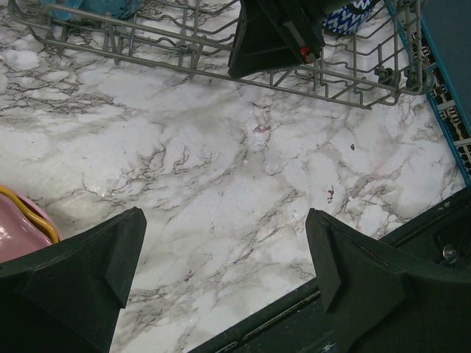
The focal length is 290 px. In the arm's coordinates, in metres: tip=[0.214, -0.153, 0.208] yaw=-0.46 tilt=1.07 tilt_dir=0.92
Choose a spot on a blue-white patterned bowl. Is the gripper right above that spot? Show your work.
Blue-white patterned bowl: at (342, 21)
Going straight down, the gripper lands at: (177, 223)
Gap right in the image ≈ 0.219 m
Gap up in the image ≈ 0.287 m
Image right, in the arm's axes = (cos(yaw), sin(yaw)) = (cos(-0.46), sin(-0.46)) = (0.896, -0.444)
Image up, in the arm's axes = (-sin(yaw), cos(yaw)) = (0.444, 0.896)
Move = gap right · image right + gap up · image up = 0.219 · (0.896, -0.444) + 0.287 · (0.444, 0.896) = (0.324, 0.160) m
Target = tip + move = (0.214, -0.153) + (0.324, 0.160) = (0.538, 0.007) m
Distance to move = √(0.324² + 0.160²) = 0.361 m
Lined up (within 0.02 m)? 0.361 ≥ 0.02, so no
